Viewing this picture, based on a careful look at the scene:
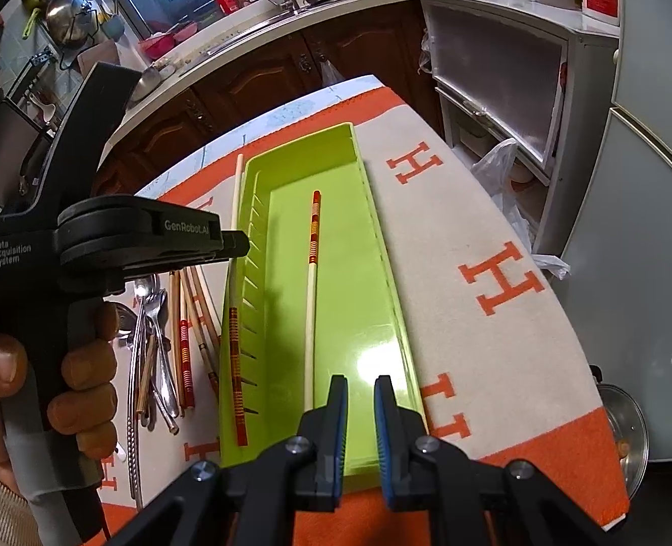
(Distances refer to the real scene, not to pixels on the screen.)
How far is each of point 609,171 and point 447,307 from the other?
46.2 centimetres

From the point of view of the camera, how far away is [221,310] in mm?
274

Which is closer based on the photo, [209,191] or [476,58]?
[209,191]

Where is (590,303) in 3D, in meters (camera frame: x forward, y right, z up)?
(0.526, 0.575, -0.053)

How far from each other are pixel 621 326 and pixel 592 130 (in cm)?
38.9

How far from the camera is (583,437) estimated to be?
11.8 cm

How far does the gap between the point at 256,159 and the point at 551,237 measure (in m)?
0.708

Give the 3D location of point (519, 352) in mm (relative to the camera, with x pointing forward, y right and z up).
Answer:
(165, 115, -48)

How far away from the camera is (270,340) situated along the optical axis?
0.759 ft

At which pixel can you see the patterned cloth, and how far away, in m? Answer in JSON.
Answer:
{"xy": [500, 309], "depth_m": 0.184}

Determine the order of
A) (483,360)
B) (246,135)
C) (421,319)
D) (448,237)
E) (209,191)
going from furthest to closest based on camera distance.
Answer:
(246,135) > (209,191) > (448,237) > (421,319) > (483,360)

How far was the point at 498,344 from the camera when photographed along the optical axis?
0.569ft

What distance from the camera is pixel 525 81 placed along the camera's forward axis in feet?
1.487

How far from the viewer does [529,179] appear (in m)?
0.740

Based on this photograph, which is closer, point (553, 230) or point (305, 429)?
point (305, 429)

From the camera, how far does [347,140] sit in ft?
0.992

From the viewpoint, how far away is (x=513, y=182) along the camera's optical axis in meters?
0.781

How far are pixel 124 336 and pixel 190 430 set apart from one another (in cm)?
16.0
